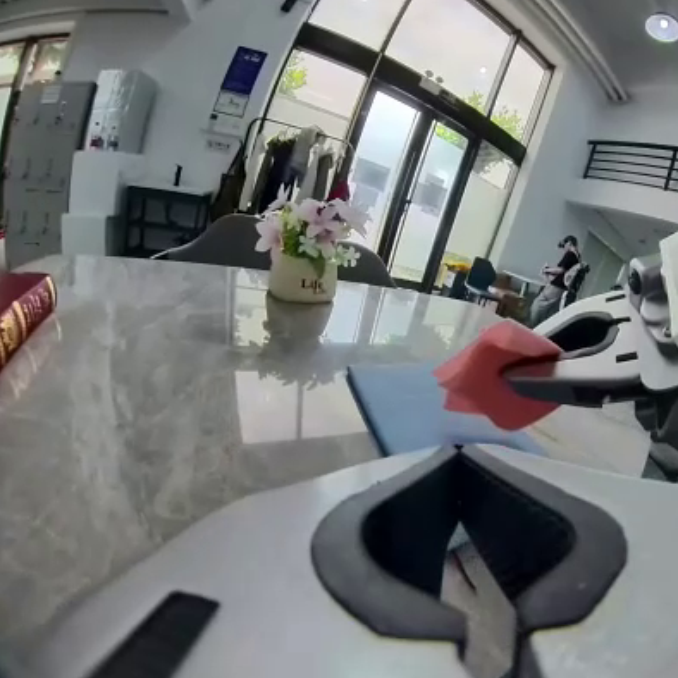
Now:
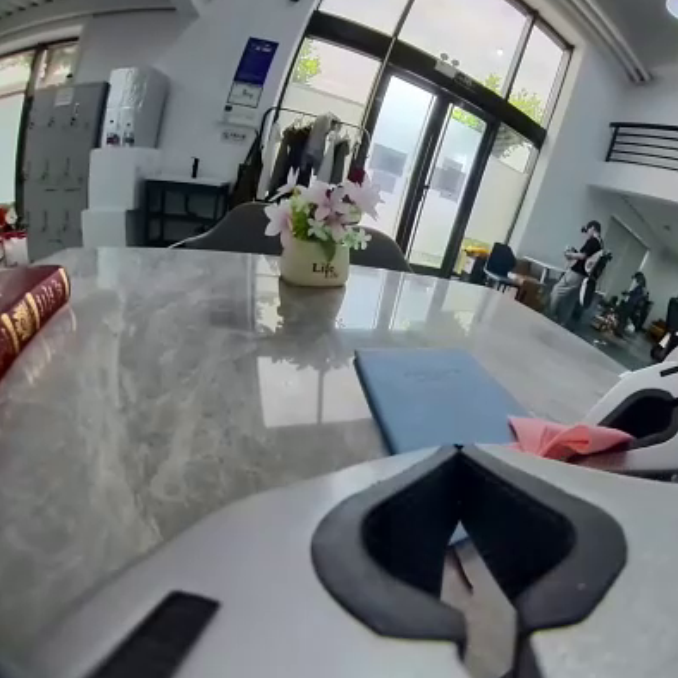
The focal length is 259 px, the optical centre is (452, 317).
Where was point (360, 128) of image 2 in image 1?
[344, 141]
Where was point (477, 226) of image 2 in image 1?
[458, 241]
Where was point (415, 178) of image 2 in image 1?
[397, 192]
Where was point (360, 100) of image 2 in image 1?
[345, 114]
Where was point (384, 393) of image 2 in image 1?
[379, 407]
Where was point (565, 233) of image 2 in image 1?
[543, 247]
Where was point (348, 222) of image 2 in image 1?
[337, 239]
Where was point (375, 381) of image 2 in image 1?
[370, 396]
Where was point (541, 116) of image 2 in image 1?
[521, 133]
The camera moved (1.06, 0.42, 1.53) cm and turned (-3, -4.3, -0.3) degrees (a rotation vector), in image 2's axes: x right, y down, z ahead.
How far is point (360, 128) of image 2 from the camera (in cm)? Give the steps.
Same point in image 1: (344, 141)
Lens distortion: too large to triangulate
Depth ≈ 238.6 cm
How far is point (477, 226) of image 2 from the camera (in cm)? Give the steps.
Same point in image 1: (458, 241)
Lens distortion: small
Without the rotation = (458, 241) rotated by (3, 4.3, 0.3) degrees = (478, 226)
Shift in x = 478 − 477 = 1 px, too small to triangulate
Depth ≈ 372.4 cm
